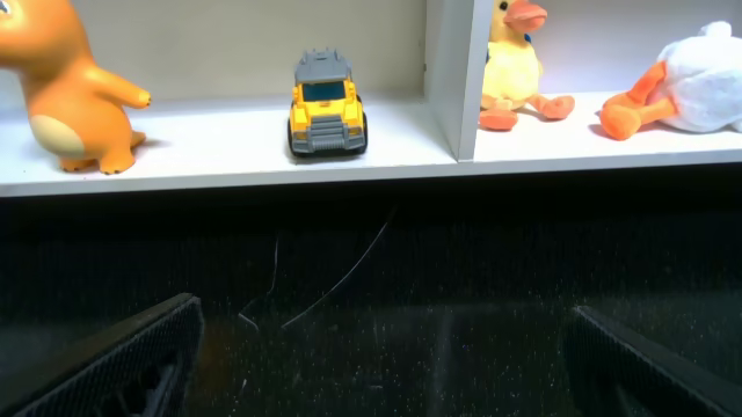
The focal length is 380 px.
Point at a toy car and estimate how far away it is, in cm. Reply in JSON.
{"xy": [328, 126], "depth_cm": 27.4}
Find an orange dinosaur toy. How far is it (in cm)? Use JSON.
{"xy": [78, 96], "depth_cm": 26.5}
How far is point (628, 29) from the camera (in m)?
0.371
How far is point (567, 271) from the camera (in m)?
0.318
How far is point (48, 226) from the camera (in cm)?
41.1
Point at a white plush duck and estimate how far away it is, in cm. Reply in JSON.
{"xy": [686, 94], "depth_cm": 29.8}
